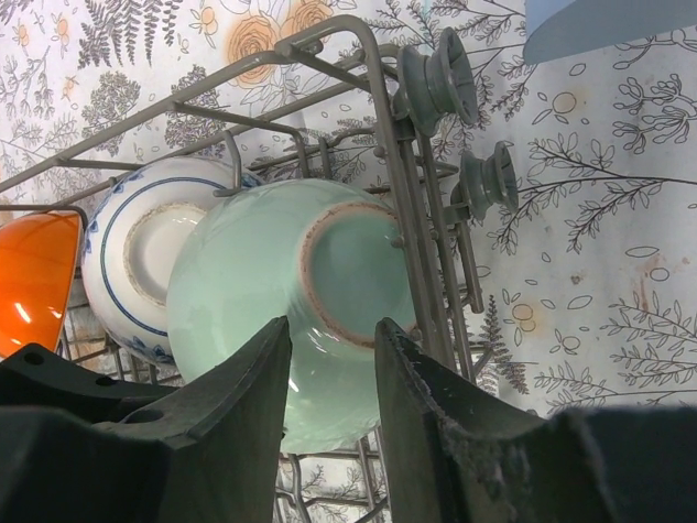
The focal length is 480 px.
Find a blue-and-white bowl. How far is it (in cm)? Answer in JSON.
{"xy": [149, 214], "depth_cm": 21.1}
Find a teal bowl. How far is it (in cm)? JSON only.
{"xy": [289, 253], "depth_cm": 16.2}
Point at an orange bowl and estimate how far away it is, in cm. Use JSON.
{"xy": [22, 259], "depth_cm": 30.2}
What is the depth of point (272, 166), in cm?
28.2
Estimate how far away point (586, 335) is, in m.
0.21
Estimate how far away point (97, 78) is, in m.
0.35
